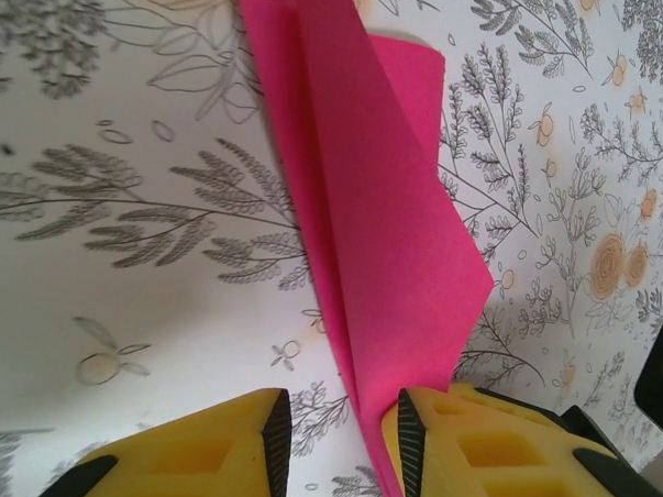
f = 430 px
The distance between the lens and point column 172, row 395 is 11.3 centimetres.
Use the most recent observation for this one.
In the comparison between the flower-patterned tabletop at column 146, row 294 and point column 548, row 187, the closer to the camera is the flower-patterned tabletop at column 146, row 294.
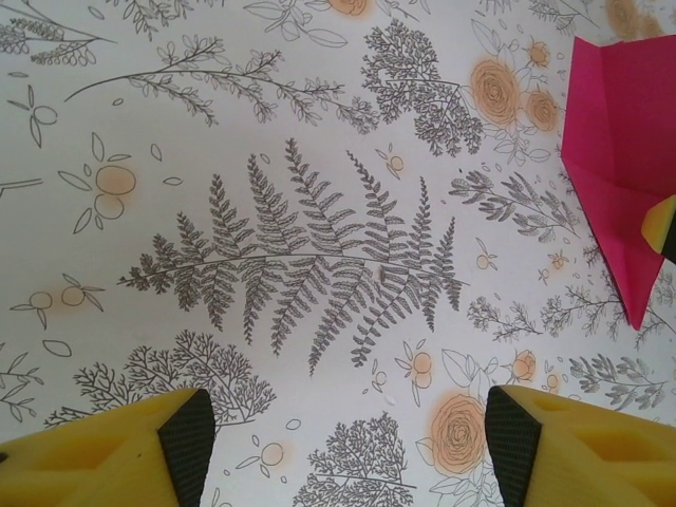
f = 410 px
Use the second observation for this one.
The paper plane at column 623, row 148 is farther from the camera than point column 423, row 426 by 8.7 centimetres.
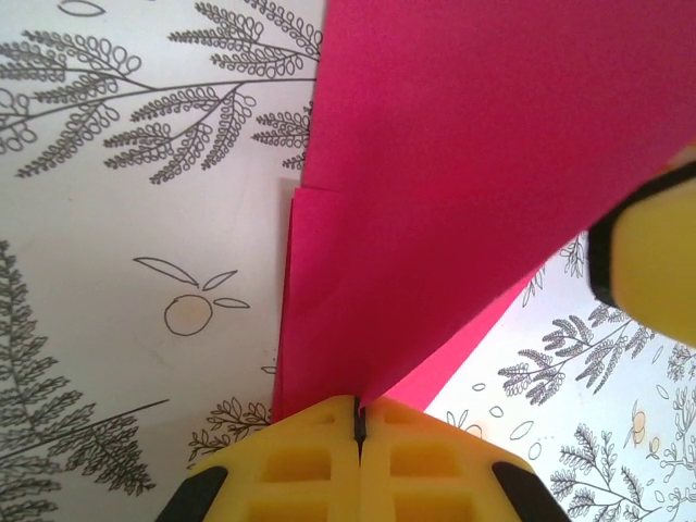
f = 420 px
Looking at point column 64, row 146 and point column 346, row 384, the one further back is point column 346, row 384.
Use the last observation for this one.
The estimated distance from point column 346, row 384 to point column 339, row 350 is 0.7 centimetres.
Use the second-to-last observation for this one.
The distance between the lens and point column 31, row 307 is 13.4 centimetres.
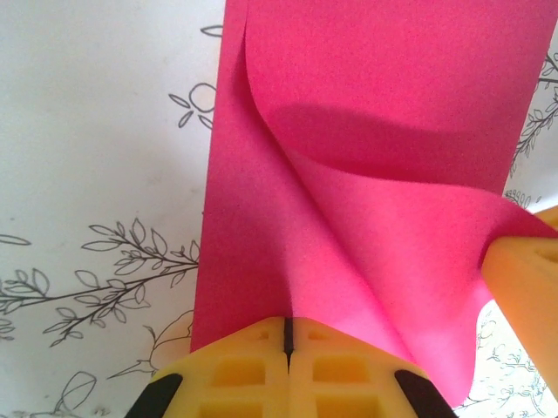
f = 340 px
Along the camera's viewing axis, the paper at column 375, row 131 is 8.4 centimetres out.
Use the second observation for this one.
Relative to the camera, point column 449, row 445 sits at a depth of 20.5 centimetres.
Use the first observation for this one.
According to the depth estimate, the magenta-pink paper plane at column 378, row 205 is 11.0 centimetres from the camera.
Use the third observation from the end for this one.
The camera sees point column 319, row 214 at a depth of 18.5 centimetres.
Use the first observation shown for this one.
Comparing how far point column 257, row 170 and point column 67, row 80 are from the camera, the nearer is point column 67, row 80.
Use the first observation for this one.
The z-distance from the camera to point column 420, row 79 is 13.8 centimetres.
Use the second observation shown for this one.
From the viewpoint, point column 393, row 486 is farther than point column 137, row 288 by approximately 4.0 centimetres.
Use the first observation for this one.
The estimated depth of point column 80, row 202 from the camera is 9.4 centimetres.
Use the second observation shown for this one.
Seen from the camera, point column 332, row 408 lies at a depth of 17.9 centimetres.
